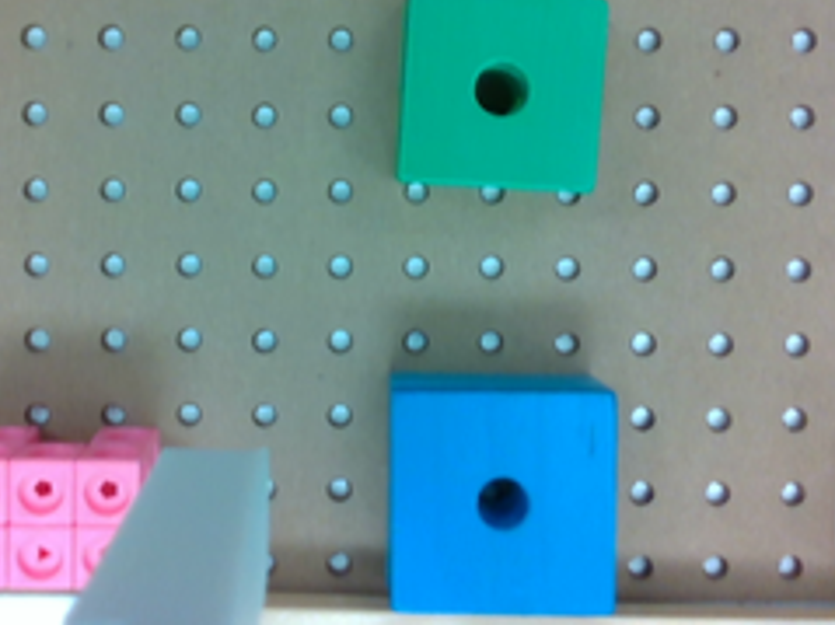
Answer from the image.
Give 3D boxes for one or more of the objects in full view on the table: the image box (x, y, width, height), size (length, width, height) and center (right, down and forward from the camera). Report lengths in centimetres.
- pink block: [7, 443, 77, 84], [2.1, 1.9, 3.9], [-11.5, 5.0, 33.9] cm
- blue cube block: [388, 374, 230, 241], [7.2, 6.9, 3.2], [2.4, 5.5, 35.6] cm

